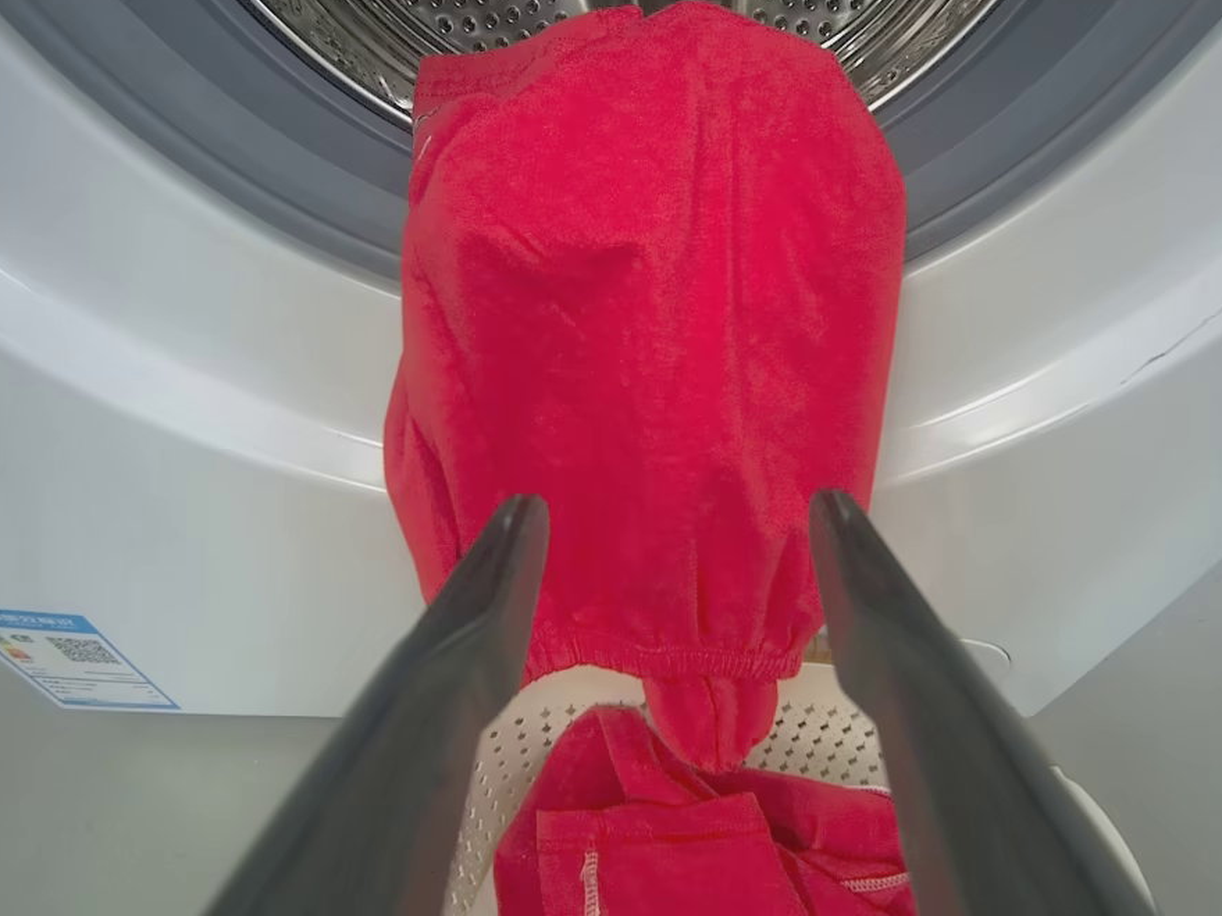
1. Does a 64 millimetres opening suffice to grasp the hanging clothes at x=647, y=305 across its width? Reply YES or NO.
NO.
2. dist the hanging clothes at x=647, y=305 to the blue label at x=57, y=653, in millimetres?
403
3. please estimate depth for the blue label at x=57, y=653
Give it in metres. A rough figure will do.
0.35
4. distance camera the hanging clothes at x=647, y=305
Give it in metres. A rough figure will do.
0.18
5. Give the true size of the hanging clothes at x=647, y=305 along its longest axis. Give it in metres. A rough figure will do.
0.21
